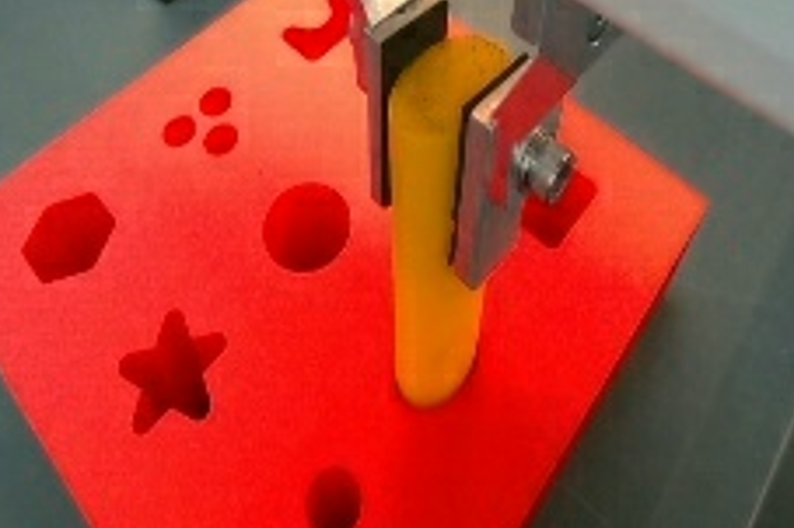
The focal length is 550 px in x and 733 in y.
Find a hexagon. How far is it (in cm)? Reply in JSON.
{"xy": [68, 239], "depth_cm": 23.5}
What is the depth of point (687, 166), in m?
0.304
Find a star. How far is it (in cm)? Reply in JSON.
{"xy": [169, 375], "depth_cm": 20.7}
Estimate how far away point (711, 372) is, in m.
0.250
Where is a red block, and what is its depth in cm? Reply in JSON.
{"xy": [211, 386], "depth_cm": 19.0}
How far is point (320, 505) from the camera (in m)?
0.181
